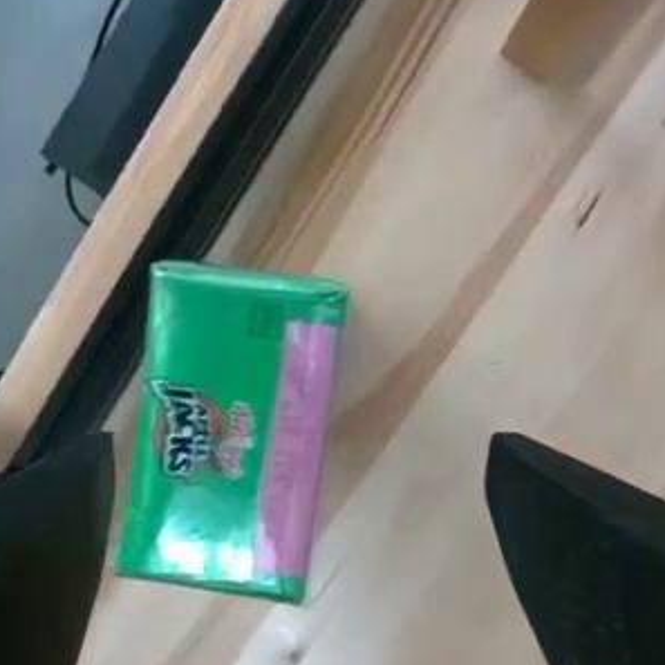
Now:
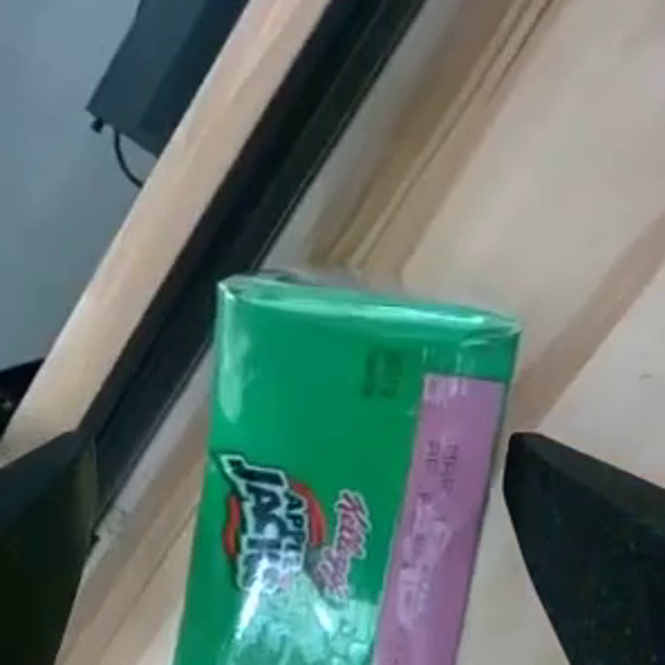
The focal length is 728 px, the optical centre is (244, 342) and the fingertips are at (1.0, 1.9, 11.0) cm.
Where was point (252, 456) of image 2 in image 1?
[173, 380]
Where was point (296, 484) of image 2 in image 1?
[203, 398]
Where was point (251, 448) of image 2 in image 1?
[173, 375]
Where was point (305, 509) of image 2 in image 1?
[209, 415]
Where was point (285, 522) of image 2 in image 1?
[196, 425]
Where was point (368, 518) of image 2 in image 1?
[251, 420]
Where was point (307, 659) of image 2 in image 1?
[212, 524]
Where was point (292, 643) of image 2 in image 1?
[202, 513]
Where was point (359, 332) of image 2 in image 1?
[245, 294]
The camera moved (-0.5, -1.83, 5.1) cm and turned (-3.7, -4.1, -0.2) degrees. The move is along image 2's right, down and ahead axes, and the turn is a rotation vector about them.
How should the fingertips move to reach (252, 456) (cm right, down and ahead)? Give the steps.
Match in image 1: (173, 380)
Lens distortion: small
Corrected for the turn = (173, 380) rotated by (3.7, 4.1, 0.2) degrees = (225, 333)
Shift in y = 333 − 456 = -123 px
Pixels from centre = 333 − 342 = -9 px
Depth = (focal length × move down − pixels from centre × move ahead) / shift = (728 × (-1.83) − (-9) × 5.1) / (-123) = (-1332.24 − (-45.9)) / (-123) = -1286.34 / (-123) = 10.5 cm
Right of the camera = (x − centre x) × depth / focal length = (252 − 244) × 10.5 / 728 = 0.1 cm
Down from the camera = (y − centre y) × depth / focal length = (456 − 342) × 10.5 / 728 = 1.6 cm
From the fingertips = (right, down, depth) − fingertips = (0.1, 1.6, 10.5) − (1.0, 1.9, 11.0) = (-0.9, -0.3, -0.5) cm
Is that point where the fingertips would close? yes
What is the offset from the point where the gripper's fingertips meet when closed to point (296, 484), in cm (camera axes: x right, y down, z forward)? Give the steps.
Match in image 1: (203, 398)
Lens distortion: small
Corrected for the turn = (203, 398) rotated by (3.7, 4.1, 0.2) degrees = (255, 351)
Shift in y = 351 − 484 = -133 px
Pixels from centre = 351 − 342 = 9 px
Depth = (focal length × move down − pixels from centre × move ahead) / shift = (728 × (-1.83) − 9 × 5.1) / (-133) = (-1332.24 − 45.9) / (-133) = -1378.14 / (-133) = 10.4 cm
Right of the camera = (x − centre x) × depth / focal length = (296 − 244) × 10.4 / 728 = 0.7 cm
Down from the camera = (y − centre y) × depth / focal length = (484 − 342) × 10.4 / 728 = 2.0 cm
From the fingertips = (right, down, depth) − fingertips = (0.7, 2.0, 10.4) − (1.0, 1.9, 11.0) = (-0.3, 0.1, -0.6) cm
Is that point where the fingertips would close? yes
